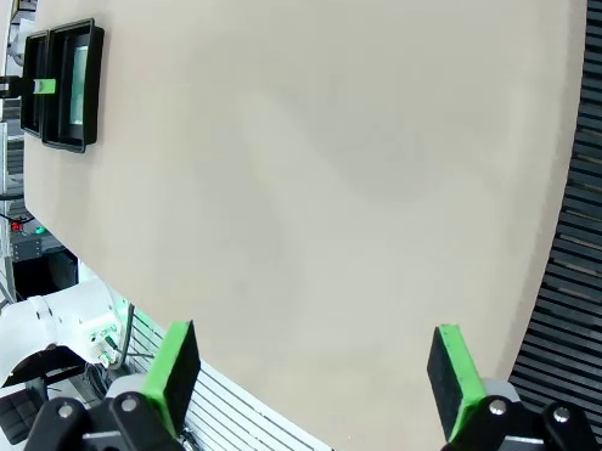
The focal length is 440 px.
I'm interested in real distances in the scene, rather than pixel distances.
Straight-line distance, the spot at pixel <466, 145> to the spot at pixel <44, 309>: 850 millimetres.
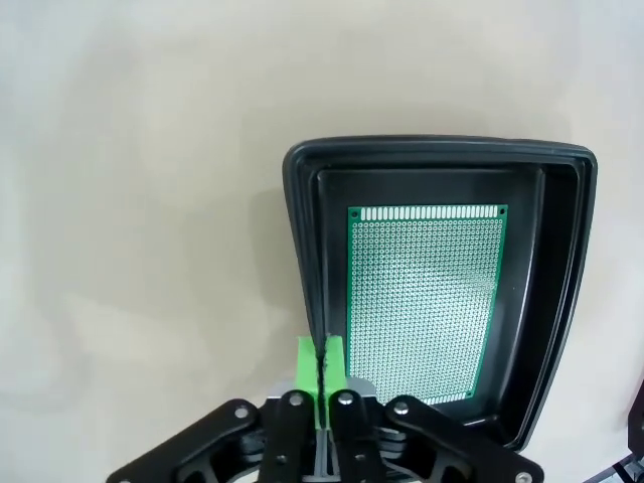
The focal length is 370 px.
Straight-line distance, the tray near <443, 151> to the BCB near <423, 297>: 81 millimetres.
